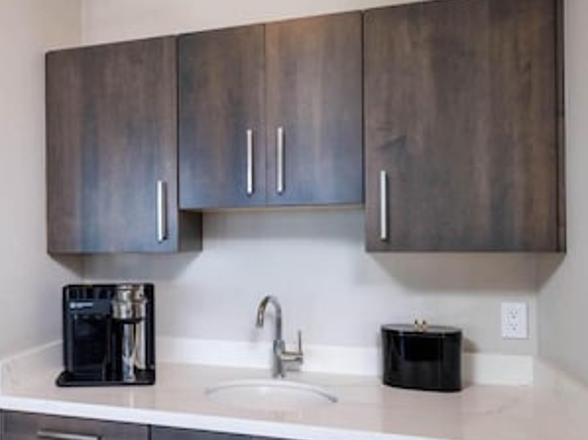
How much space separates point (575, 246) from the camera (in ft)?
5.36

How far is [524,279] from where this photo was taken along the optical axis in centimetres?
201

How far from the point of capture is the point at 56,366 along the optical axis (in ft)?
6.14

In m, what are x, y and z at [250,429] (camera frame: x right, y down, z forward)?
(-0.11, 0.53, 1.44)

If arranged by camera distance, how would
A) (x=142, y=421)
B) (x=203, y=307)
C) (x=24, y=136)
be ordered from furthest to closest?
(x=203, y=307), (x=24, y=136), (x=142, y=421)

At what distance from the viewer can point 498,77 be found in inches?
66.4

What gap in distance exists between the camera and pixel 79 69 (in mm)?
1857

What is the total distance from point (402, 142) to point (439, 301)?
0.61 meters

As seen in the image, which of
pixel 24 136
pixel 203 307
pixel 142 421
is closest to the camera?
pixel 142 421

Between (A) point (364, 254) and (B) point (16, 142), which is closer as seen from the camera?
(B) point (16, 142)

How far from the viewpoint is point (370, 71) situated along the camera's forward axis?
1.72 m

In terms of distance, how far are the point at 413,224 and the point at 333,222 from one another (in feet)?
1.34

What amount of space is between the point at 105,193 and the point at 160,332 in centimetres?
62

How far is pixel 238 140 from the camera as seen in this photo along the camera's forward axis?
1768 millimetres

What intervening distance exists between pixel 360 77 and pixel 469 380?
3.37 feet

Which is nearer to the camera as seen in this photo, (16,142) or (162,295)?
(16,142)

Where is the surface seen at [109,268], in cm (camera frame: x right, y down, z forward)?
(-72, 19, 214)

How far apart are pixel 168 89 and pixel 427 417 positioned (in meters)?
1.20

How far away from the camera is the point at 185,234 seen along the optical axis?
6.32ft

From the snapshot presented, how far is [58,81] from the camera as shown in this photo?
1.87 meters

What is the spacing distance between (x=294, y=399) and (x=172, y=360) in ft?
1.72

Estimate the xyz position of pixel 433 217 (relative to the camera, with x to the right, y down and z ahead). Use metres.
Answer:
(0.36, -0.01, 1.70)

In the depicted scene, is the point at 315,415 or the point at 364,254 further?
the point at 364,254
